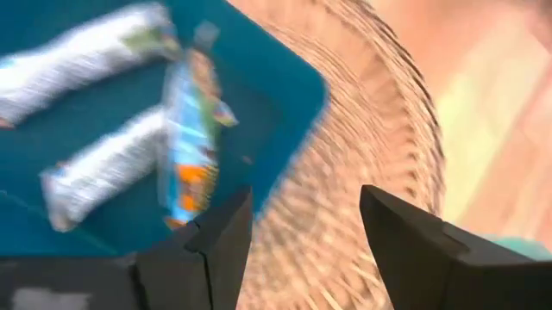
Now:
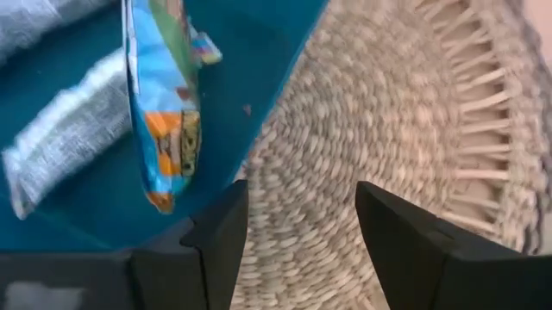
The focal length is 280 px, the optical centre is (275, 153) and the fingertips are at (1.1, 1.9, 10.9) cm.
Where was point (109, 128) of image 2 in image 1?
[141, 166]
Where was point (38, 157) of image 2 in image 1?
[80, 183]
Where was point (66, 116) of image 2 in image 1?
[110, 155]
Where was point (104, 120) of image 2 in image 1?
[138, 160]
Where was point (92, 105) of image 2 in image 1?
[132, 148]
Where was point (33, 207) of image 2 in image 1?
[74, 224]
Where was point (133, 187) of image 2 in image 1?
[153, 213]
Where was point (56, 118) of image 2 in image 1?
[101, 155]
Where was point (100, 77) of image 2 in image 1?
[140, 128]
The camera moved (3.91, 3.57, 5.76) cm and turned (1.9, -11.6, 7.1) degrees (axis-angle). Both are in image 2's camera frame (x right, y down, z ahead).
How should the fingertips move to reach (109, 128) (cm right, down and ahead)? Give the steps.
In image 1: (141, 166)
Lens distortion: small
With the camera's turn undone = (141, 166) rotated by (-1.9, 11.6, -7.1) degrees = (208, 186)
Disparity in x = 208 - 109 = 99 px
Pixels from centre = 208 - 275 = -67 px
Depth = (focal length * move right - pixels from centre * move ahead) / disparity = (280 * 3.91 - (-67) * 5.76) / 99 = (1094.8 - (-385.92)) / 99 = 1480.72 / 99 = 15.0 cm
Right of the camera = (x - centre x) * depth / focal length = (109 - 275) * 15.0 / 280 = -8.9 cm
Down from the camera = (y - centre y) * depth / focal length = (128 - 153) * 15.0 / 280 = -1.3 cm
From the fingertips = (right, down, depth) - fingertips = (-8.9, -1.3, 15.0) - (1.1, 1.9, 10.9) = (-10.0, -3.2, 4.1) cm
Would closing now pinch that exact spot? no
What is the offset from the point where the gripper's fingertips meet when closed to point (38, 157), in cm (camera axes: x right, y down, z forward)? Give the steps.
In image 1: (80, 183)
Lens distortion: small
With the camera's turn undone = (80, 183) rotated by (-1.9, 11.6, -7.1) degrees = (159, 207)
Disparity in x = 159 - 38 = 121 px
Pixels from centre = 159 - 275 = -116 px
Depth = (focal length * move right - pixels from centre * move ahead) / disparity = (280 * 3.91 - (-116) * 5.76) / 121 = (1094.8 - (-668.16)) / 121 = 1762.96 / 121 = 14.6 cm
Right of the camera = (x - centre x) * depth / focal length = (38 - 275) * 14.6 / 280 = -12.4 cm
Down from the camera = (y - centre y) * depth / focal length = (157 - 153) * 14.6 / 280 = 0.2 cm
From the fingertips = (right, down, depth) - fingertips = (-12.4, 0.2, 14.6) - (1.1, 1.9, 10.9) = (-13.5, -1.7, 3.7) cm
Would closing now pinch that exact spot? no
